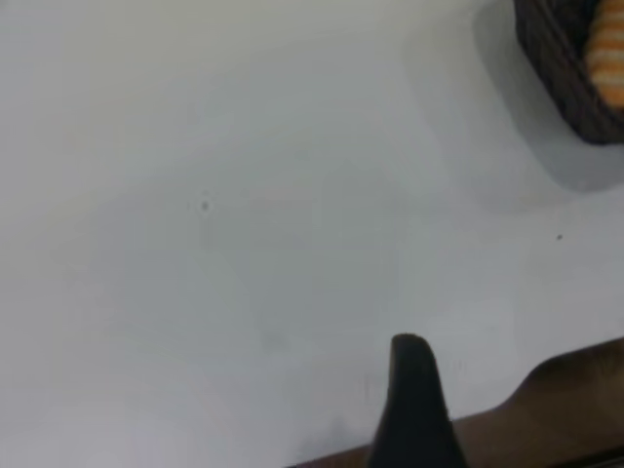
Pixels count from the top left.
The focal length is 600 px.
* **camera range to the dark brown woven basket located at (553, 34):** 41.5cm.
